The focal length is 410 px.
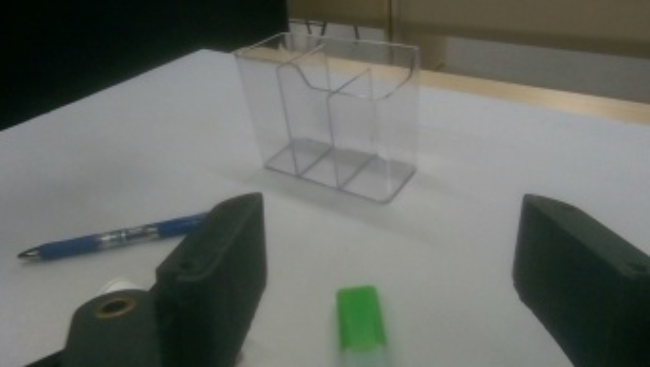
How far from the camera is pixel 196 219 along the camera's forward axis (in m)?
0.31

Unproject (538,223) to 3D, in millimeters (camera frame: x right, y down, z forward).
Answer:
(45, 8, 84)

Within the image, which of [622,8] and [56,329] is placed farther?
[622,8]

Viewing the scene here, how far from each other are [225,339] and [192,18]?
1.20m

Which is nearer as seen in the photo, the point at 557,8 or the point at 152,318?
the point at 152,318

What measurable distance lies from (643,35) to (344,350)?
5.318 feet

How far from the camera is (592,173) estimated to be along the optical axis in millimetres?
313

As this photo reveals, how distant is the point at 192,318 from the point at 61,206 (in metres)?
0.35

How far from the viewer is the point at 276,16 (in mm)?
1432

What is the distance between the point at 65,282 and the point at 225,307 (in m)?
0.26

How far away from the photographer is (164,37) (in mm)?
1061

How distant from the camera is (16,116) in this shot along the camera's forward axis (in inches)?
32.31

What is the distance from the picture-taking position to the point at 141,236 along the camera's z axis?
0.999 feet

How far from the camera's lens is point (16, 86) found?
2.658 ft

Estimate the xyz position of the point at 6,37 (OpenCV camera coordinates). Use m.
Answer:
(-0.570, -0.263, 0.783)

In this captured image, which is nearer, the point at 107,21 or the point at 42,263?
the point at 42,263

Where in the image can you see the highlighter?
(362,354)

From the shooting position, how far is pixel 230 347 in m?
0.07
